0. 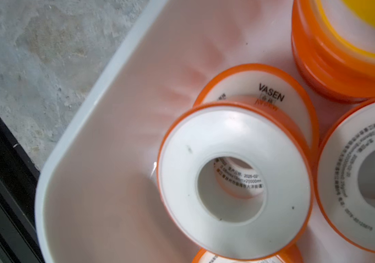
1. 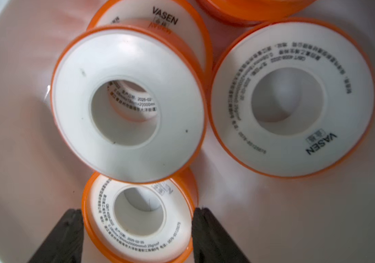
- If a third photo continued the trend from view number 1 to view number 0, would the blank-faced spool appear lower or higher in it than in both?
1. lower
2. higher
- 1
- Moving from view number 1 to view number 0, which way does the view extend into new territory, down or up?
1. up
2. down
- 1
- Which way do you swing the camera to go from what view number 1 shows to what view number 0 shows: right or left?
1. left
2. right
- 1
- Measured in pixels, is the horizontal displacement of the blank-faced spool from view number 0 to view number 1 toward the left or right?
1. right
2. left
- 2
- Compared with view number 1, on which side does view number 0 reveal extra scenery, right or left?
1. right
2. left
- 2
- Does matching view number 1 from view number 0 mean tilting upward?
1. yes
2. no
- 2
